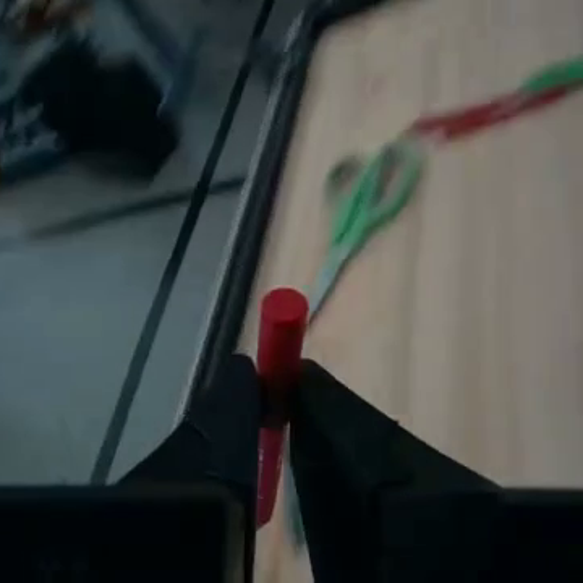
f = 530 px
Operator: For alignment with the red crayon @ (282, 316), how much vertical motion in the tool frame does the gripper need in inches? Positive means down.
Robot: -0.9
Operator: Tell me how far into the scene the red crayon @ (282, 316) sits, measured from the camera. (in inches)
Robot: 3.4
